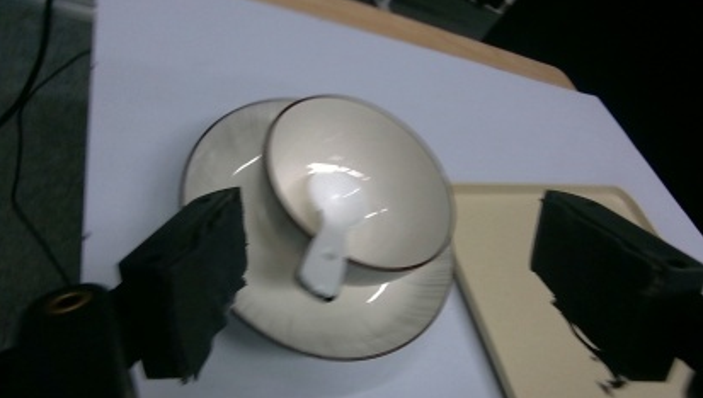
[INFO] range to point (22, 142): 31.9 inches.
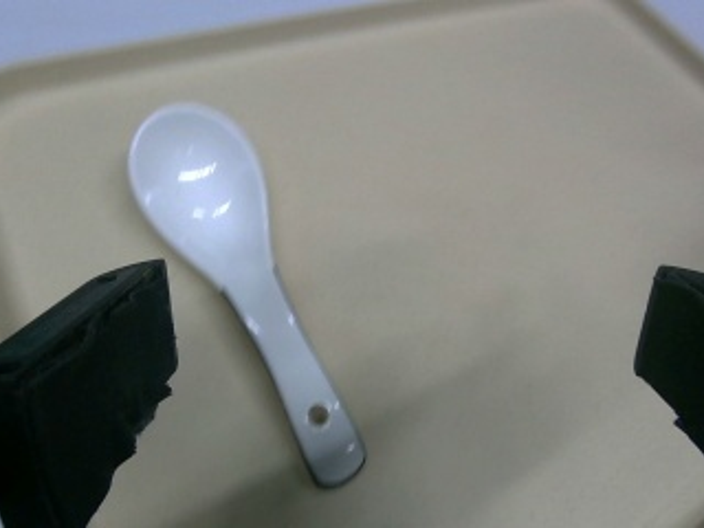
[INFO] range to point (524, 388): 6.6 inches.
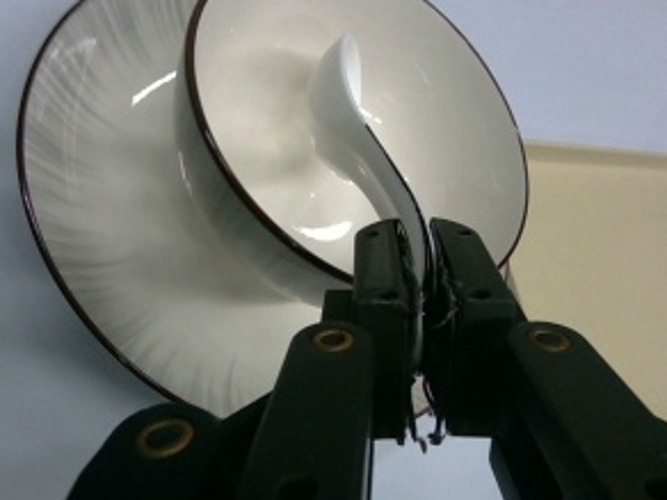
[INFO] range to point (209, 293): 6.5 inches.
